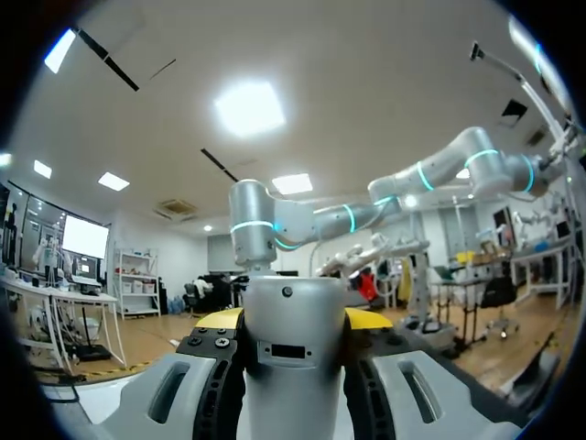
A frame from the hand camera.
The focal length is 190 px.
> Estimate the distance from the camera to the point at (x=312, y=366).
0.2 ft
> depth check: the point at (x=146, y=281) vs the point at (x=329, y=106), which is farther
the point at (x=146, y=281)
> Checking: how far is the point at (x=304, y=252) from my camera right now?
15.9 ft
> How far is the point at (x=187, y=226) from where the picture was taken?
15.5 ft
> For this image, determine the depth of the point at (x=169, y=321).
10.4 ft
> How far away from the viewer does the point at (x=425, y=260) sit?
5.9 ft
